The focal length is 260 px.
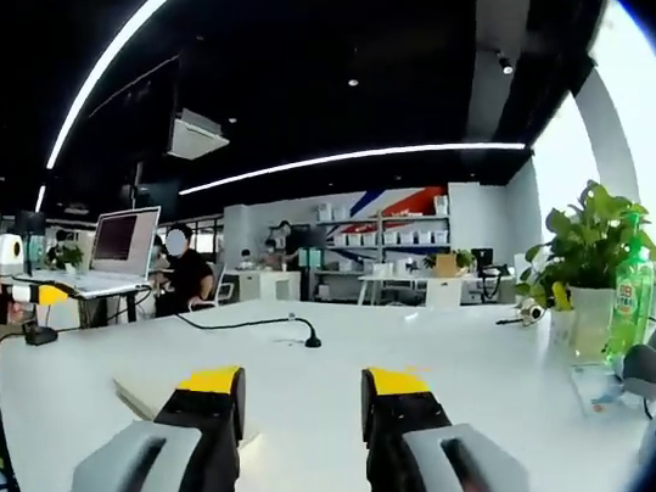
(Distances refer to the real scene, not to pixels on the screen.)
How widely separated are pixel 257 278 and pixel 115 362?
3.245m

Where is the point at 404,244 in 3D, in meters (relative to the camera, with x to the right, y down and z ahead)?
(1.489, -0.041, 4.839)

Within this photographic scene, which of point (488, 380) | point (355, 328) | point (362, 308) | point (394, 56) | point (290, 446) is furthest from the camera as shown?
point (394, 56)

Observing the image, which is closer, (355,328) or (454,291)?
(355,328)

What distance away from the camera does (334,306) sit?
3.566 feet

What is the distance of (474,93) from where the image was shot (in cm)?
230.1

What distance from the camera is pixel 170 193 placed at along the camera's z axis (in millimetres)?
1836

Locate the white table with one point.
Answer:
[503, 389]

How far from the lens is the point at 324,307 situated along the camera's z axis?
105.8 centimetres

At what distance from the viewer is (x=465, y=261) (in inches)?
105.80

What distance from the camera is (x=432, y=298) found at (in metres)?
2.642

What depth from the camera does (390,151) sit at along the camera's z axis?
3501 millimetres

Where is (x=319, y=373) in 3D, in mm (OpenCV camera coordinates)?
(-11, 221, 408)

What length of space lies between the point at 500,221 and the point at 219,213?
626.6 centimetres

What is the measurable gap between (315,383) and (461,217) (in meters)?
4.999

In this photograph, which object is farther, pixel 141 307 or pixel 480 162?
pixel 480 162

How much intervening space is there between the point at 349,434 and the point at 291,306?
0.869 meters

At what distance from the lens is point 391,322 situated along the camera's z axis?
777mm
